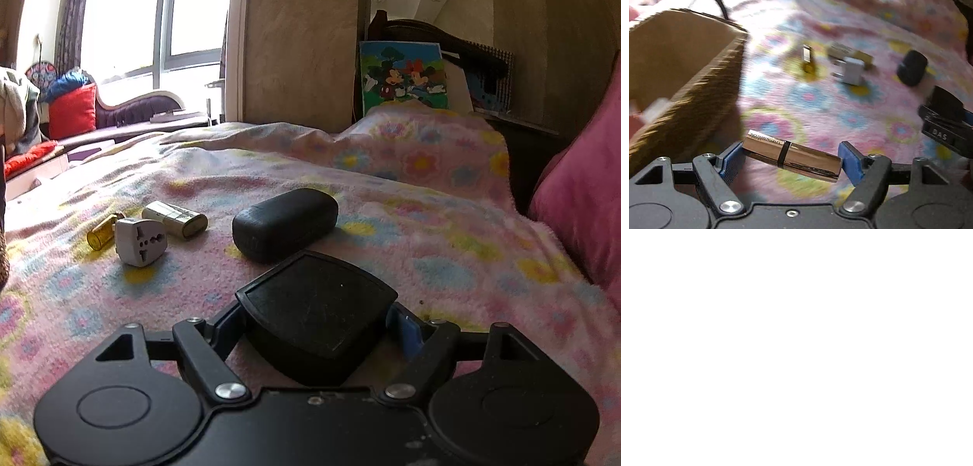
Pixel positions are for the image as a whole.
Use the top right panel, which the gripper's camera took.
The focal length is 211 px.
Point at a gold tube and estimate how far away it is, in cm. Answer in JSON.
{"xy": [793, 155], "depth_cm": 12.8}
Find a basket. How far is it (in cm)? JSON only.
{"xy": [702, 93], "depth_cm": 16.4}
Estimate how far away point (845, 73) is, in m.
0.302
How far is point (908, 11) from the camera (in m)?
0.544
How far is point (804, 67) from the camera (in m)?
0.322
